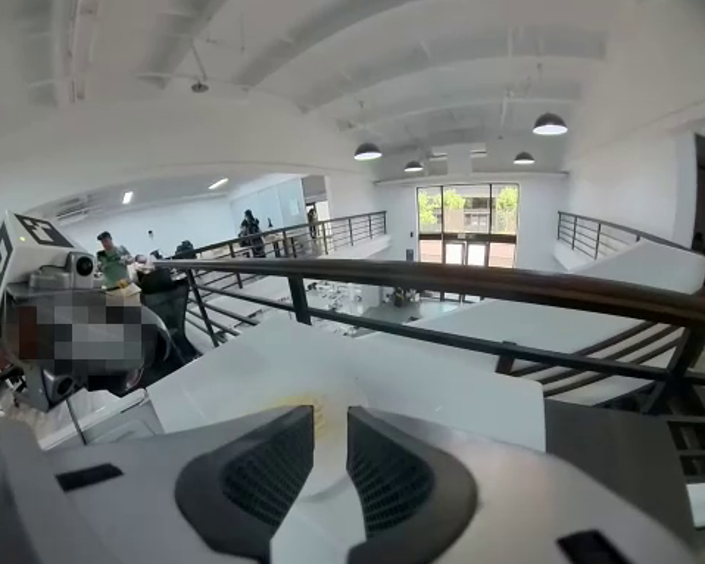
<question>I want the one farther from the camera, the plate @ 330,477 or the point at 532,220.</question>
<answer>point at 532,220</answer>
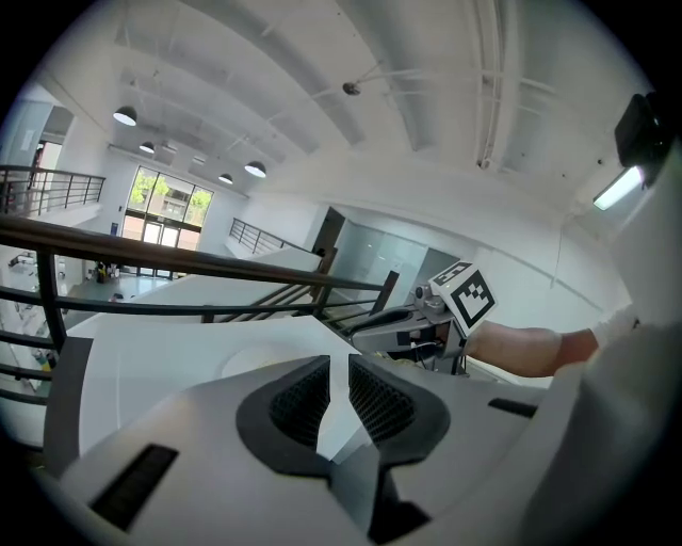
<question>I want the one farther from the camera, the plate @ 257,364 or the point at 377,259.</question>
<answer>point at 377,259</answer>
